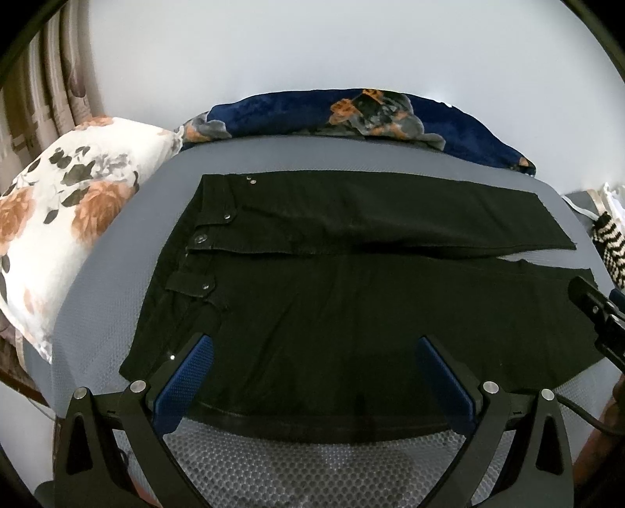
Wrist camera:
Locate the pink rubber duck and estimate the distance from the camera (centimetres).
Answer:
I don't see a pink rubber duck.
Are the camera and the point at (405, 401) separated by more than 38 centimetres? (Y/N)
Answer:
N
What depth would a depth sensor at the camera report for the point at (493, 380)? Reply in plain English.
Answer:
Roughly 17.8 centimetres from the viewpoint.
